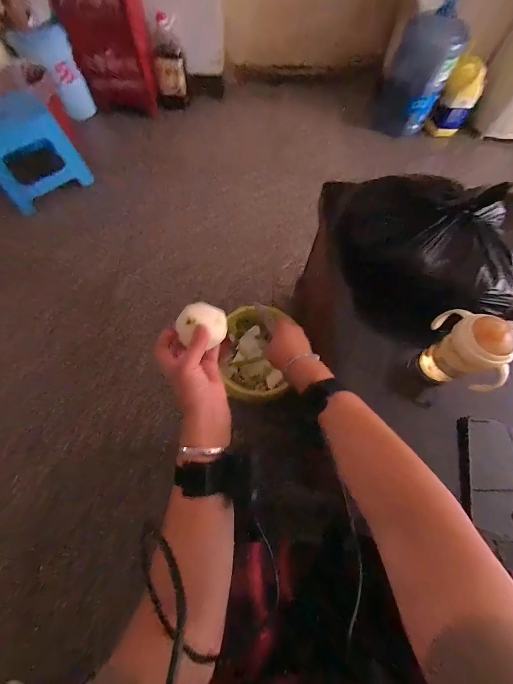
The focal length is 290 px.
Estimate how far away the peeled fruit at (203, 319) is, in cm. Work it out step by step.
Opposite edges: (174, 326), (227, 326)
True size ~ 7.0 cm
Apparent size = 227 - 174 = 53 px
Distance = focal length * true size / apparent size = 290 * 7.0 / 53 = 38.3 cm
